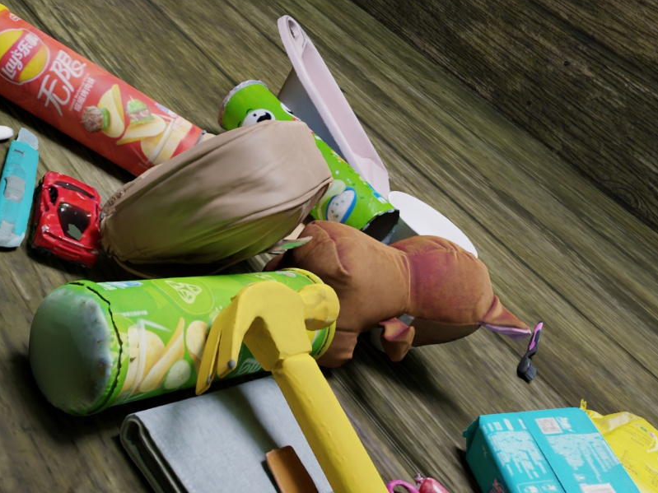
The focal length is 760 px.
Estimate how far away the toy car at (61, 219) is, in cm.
54.9
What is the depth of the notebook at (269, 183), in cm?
80.3
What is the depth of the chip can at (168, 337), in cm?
47.5
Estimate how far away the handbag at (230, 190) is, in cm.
56.5
